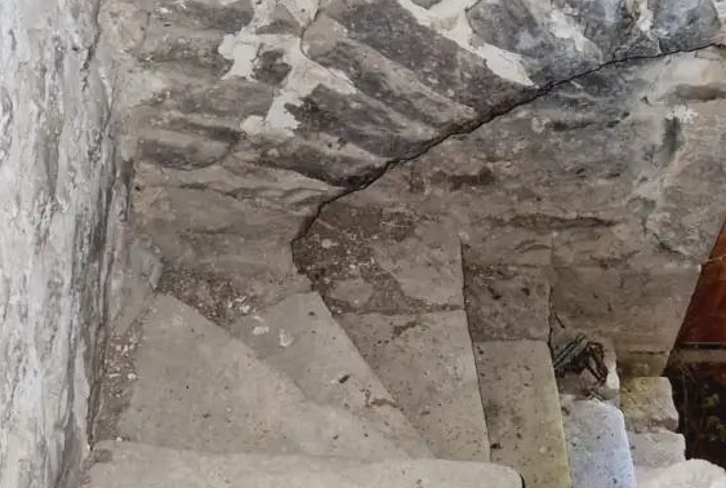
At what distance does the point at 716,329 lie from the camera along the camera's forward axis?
5.35m

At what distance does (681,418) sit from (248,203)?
3305 mm

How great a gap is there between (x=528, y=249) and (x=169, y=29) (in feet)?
5.37

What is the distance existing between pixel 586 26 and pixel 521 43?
5.8 inches

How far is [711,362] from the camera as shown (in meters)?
5.42

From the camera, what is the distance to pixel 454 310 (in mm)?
3320

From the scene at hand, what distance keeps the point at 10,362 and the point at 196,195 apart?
120 centimetres

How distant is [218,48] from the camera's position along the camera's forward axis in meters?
2.54

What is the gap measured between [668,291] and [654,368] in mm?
504

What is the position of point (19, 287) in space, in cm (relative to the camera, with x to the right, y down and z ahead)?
(-56, 7, 181)

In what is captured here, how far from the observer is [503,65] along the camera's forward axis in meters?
2.55

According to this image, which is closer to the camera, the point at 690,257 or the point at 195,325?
the point at 195,325

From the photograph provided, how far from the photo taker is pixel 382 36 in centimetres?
252

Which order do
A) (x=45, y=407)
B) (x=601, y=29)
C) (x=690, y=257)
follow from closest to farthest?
(x=45, y=407) < (x=601, y=29) < (x=690, y=257)

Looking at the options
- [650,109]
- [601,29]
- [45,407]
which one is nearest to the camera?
[45,407]

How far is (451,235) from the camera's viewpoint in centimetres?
350

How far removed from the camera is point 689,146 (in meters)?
3.24

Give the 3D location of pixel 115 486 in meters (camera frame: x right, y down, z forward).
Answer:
(-0.50, 0.49, 2.24)

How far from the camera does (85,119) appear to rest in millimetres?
2315

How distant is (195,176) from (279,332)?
18.3 inches

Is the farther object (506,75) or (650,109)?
(650,109)

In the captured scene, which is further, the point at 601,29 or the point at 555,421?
the point at 555,421

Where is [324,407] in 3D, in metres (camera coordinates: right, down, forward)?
(-0.09, 0.39, 2.61)
